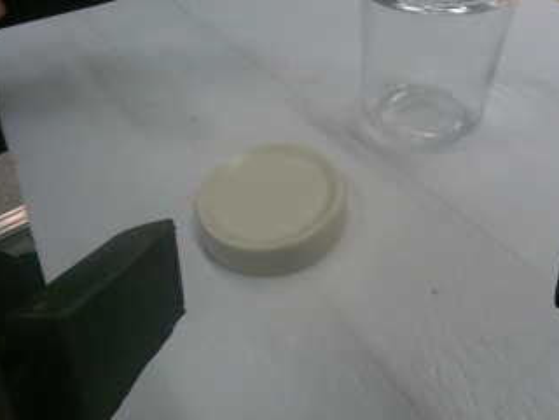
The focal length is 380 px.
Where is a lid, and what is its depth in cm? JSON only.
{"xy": [271, 209], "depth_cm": 20.1}
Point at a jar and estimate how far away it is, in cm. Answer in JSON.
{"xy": [435, 67], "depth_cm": 22.0}
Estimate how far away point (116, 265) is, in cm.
6.6
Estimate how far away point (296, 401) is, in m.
0.157
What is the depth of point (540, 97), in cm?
28.5
